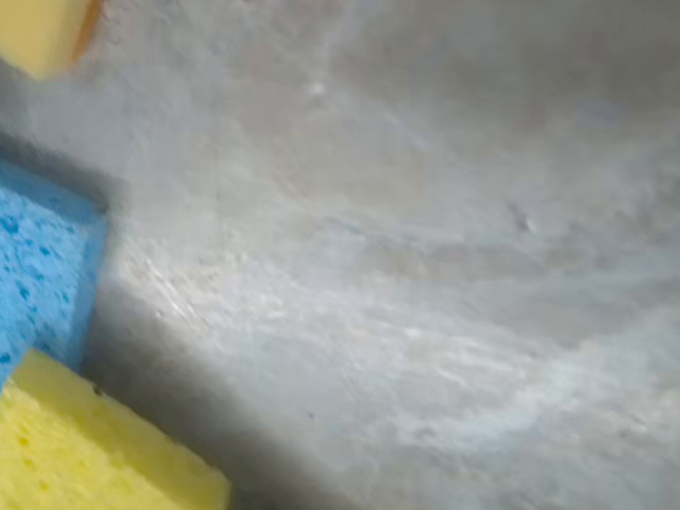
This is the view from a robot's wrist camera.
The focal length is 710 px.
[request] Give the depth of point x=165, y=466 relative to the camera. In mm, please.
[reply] 183
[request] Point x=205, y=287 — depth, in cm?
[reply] 18.4
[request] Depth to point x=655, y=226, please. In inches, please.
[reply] 6.3
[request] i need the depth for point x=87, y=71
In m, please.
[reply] 0.168
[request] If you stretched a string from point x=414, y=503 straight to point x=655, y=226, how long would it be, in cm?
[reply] 7.6
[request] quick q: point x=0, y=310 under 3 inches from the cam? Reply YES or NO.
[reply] NO
